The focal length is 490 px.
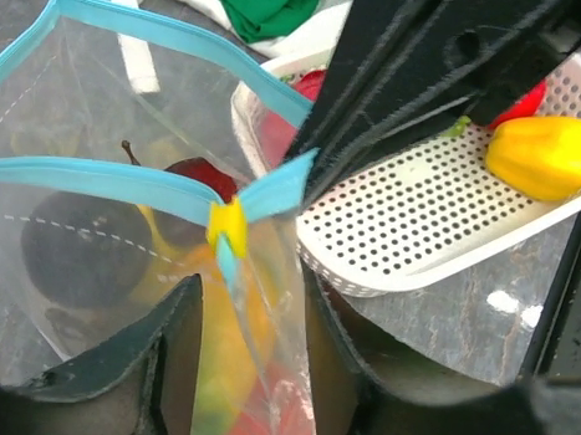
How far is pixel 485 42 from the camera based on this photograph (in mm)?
121

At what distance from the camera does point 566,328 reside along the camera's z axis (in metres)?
0.446

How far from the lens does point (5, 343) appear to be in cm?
36.8

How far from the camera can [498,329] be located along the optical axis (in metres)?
0.437

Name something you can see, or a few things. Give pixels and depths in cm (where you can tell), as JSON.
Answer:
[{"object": "teal zipper", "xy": [77, 168]}, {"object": "yellow slider", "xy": [225, 224], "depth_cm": 12.6}]

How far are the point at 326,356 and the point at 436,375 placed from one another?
32mm

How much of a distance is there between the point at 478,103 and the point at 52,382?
16.1 cm

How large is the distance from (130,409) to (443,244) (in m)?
0.434

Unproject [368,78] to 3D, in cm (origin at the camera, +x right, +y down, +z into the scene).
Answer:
(2.2, -3.9, 14.1)

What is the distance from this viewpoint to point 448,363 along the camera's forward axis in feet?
1.361

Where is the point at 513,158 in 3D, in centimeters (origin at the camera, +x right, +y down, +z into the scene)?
(21.1, -5.6, 47.7)

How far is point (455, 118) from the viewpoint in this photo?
7.10 inches

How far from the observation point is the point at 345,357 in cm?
8.8

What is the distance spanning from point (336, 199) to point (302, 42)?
19.7 centimetres

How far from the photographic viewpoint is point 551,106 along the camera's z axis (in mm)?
526

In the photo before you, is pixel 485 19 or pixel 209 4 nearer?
pixel 485 19

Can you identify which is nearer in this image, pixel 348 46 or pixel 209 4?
pixel 348 46

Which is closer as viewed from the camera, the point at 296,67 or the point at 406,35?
the point at 406,35
